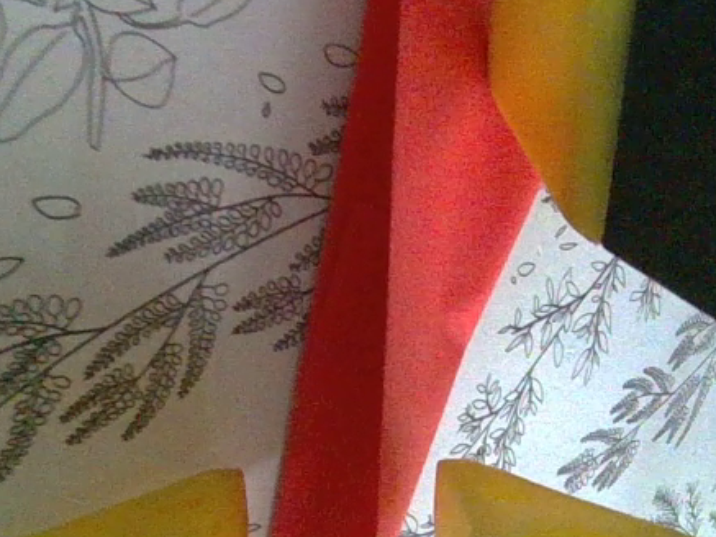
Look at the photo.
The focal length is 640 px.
Operator: Compute the norm of the vector from the red paper plane at (398, 244) to pixel (328, 287). Answer in a sentence.
Robot: Measured in 3D, the distance from the red paper plane at (398, 244) to pixel (328, 287) is 1.4 centimeters.
Operator: Farther one, the red paper plane at (398, 244) or pixel (620, 403)? Answer in a sentence.
Robot: Out of the red paper plane at (398, 244) and pixel (620, 403), the one further from the camera is pixel (620, 403).
Operator: Check whether the distance from the camera to pixel (17, 25) exceeds 4.1 centimeters. Return a boolean.
Robot: true
Operator: For the log: distance between pixel (516, 401) and pixel (54, 333)? Answer in a sentence.
Robot: The 3D distance between pixel (516, 401) and pixel (54, 333) comes to 9.6 centimeters.
Operator: Who is nearer to the camera, pixel (516, 401) or pixel (446, 293)? Answer in a sentence.
Robot: Between pixel (516, 401) and pixel (446, 293), the one that comes first in depth is pixel (446, 293).
Operator: What is the true 3D distance from pixel (17, 25) to pixel (646, 105)? Answer in a sentence.
Robot: The vector from pixel (17, 25) to pixel (646, 105) has a length of 7.0 centimeters.
Operator: Is pixel (328, 287) nearer the camera than pixel (646, 105) is? Return a boolean.
Robot: false
Operator: Quick one: depth of pixel (54, 333)? Answer in a sentence.
Robot: From where the picture was taken, pixel (54, 333) is about 8.0 centimeters away.
